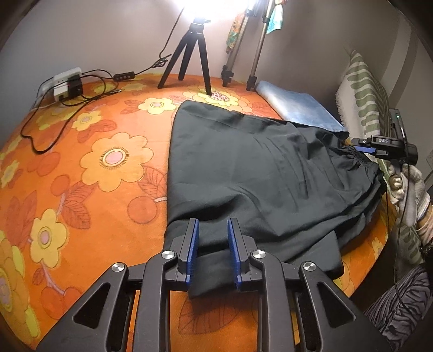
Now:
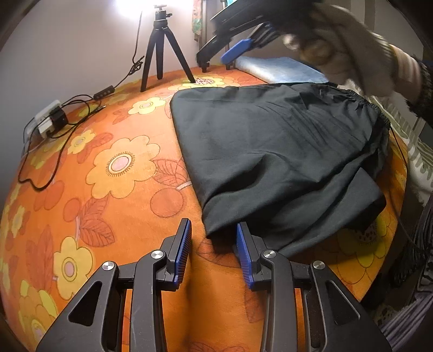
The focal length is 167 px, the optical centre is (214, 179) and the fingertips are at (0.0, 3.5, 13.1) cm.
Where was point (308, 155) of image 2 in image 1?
[283, 205]
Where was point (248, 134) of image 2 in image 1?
[233, 167]
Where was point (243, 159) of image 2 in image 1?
[216, 193]
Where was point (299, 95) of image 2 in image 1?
[301, 139]
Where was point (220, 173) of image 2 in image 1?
[190, 200]
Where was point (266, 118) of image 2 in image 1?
[258, 156]
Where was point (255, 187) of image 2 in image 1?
[216, 224]
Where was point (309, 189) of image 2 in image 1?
[269, 239]
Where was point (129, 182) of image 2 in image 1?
[116, 179]
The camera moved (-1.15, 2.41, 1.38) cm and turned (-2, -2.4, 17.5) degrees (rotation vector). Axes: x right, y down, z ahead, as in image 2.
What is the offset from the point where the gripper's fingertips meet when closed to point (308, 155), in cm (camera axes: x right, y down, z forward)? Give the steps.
Match in image 1: (283, 205)
Lens distortion: too large to triangulate
Estimated depth ≈ 16.7 cm
Right of the camera ≈ 10.7 cm
Down from the camera ≈ -2.7 cm
Offset = (right, down, depth) - fingertips = (10.7, -2.7, 16.7) - (0.0, 3.5, 13.1) = (10.7, -6.2, 3.6) cm
Between the fingers? no
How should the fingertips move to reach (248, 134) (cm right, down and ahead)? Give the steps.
Match in image 1: (233, 167)
Lens distortion: too large to triangulate
Estimated depth ≈ 18.6 cm
Right of the camera ≈ 3.9 cm
Down from the camera ≈ -5.2 cm
Offset = (right, down, depth) - fingertips = (3.9, -5.2, 18.6) - (0.0, 3.5, 13.1) = (3.9, -8.7, 5.5) cm
Between the fingers? no
